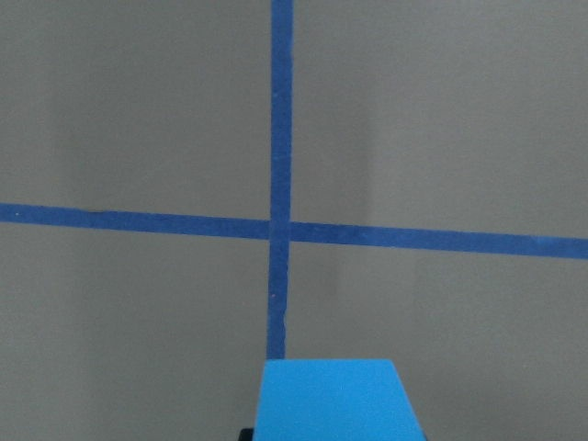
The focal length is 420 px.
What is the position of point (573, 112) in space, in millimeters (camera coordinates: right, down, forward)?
(126, -48, 190)

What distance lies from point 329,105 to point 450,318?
0.122 m

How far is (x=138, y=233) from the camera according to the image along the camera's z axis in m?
0.217

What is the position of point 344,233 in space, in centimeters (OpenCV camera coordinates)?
(2.5, 0.7, 20.9)

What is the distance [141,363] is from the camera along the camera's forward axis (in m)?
0.231

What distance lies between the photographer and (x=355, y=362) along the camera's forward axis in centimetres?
15.1

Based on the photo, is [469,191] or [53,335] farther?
[53,335]

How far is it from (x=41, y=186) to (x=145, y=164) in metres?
0.057

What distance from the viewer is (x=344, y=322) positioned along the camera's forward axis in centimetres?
21.8

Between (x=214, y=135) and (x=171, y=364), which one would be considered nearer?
(x=214, y=135)

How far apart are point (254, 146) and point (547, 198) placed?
140mm

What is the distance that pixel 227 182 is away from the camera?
0.684 feet

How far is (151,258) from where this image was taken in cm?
21.9

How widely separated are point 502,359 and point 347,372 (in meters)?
0.114

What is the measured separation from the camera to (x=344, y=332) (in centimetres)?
21.9

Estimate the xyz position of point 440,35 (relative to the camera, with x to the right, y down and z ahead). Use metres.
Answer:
(0.065, -0.082, 0.188)

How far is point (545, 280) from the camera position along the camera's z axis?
20.6 centimetres

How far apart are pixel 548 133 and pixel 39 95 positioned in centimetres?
24.2

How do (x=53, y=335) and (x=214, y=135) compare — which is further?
(x=53, y=335)

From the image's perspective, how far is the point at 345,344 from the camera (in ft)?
0.723

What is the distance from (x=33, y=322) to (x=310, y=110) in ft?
0.616
